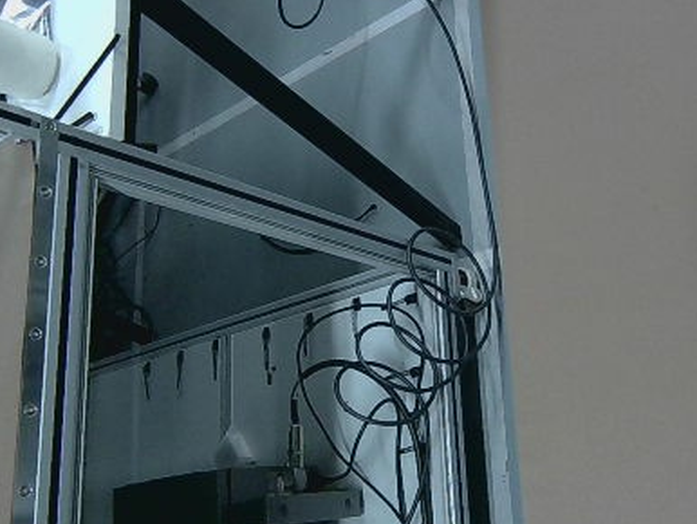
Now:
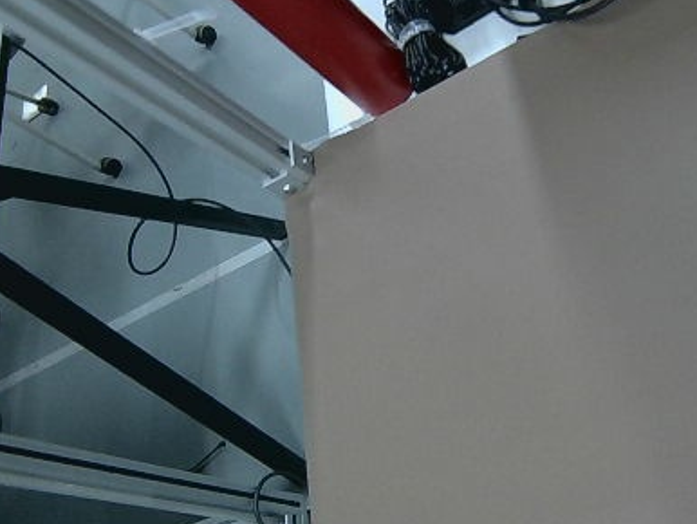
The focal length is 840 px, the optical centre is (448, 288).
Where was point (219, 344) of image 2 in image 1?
[369, 107]
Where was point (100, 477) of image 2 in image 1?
[260, 212]
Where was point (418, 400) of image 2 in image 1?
[619, 59]
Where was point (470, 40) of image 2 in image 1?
out of view
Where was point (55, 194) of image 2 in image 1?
out of view
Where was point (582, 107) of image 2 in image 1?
out of view
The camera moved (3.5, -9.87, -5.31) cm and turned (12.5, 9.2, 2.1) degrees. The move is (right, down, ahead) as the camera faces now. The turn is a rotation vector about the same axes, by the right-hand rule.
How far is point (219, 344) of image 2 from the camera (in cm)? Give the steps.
Match in image 1: (369, 107)
Lens distortion: small
With the camera's turn undone = (369, 107) rotated by (-12.5, -9.2, -2.1) degrees = (229, 296)
Disparity in y = 296 − 344 = -48 px
Pixels from centre = 296 − 288 = 8 px
Depth = (focal length × move down − pixels from centre × move ahead) / disparity = (840 × (-9.87) − 8 × (-5.31)) / (-48) = (-8290.8 − (-42.48)) / (-48) = -8248.32 / (-48) = 171.8 cm
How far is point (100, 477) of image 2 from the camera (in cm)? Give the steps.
Match in image 1: (260, 212)
Lens distortion: small
With the camera's turn undone = (260, 212) rotated by (-12.5, -9.2, -2.1) degrees = (110, 407)
Disparity in y = 407 − 477 = -70 px
Pixels from centre = 407 − 288 = 119 px
Depth = (focal length × move down − pixels from centre × move ahead) / disparity = (840 × (-9.87) − 119 × (-5.31)) / (-70) = (-8290.8 − (-631.89)) / (-70) = -7658.91 / (-70) = 109.4 cm
